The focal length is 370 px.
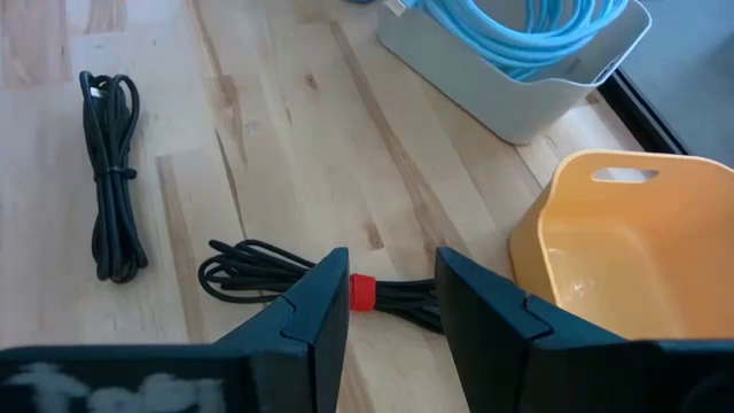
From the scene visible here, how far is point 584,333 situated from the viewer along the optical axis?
62mm

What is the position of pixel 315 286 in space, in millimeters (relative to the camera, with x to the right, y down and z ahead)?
(-10, 18, 80)

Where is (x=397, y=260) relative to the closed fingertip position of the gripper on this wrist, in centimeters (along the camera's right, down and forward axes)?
(1.2, 2.0, 14.2)

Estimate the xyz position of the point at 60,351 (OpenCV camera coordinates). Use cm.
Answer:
(-2.9, 1.4, 3.5)

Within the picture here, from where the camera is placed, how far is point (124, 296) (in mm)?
213

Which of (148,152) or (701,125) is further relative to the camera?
(701,125)

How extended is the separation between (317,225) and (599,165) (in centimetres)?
18.2

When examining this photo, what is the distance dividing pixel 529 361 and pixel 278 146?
24.2cm

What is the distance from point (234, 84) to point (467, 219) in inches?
8.23

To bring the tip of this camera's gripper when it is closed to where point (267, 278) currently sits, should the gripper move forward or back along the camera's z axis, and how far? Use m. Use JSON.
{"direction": "forward", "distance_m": 0.111}

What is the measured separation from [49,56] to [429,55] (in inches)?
11.58

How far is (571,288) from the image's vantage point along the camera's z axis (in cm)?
26.2

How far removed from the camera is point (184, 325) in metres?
0.212

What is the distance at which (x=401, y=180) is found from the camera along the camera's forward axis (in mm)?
281

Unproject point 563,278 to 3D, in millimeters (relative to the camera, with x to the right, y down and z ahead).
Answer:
(142, 53, 265)

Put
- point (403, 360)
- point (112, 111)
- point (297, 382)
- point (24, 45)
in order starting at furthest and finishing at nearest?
point (24, 45), point (112, 111), point (403, 360), point (297, 382)

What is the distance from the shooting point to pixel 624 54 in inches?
11.36

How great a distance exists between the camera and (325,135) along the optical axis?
28.7cm

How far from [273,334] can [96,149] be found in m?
0.238

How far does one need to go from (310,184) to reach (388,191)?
57 millimetres

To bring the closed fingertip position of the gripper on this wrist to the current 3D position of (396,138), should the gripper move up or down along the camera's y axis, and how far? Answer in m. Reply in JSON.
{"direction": "up", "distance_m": 0.071}

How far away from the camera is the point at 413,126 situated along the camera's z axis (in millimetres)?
307

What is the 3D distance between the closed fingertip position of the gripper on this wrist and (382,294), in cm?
12.0

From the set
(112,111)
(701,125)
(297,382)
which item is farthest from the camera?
(701,125)

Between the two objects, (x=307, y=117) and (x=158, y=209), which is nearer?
(x=158, y=209)

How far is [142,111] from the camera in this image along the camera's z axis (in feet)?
0.884

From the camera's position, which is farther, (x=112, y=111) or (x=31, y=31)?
(x=31, y=31)
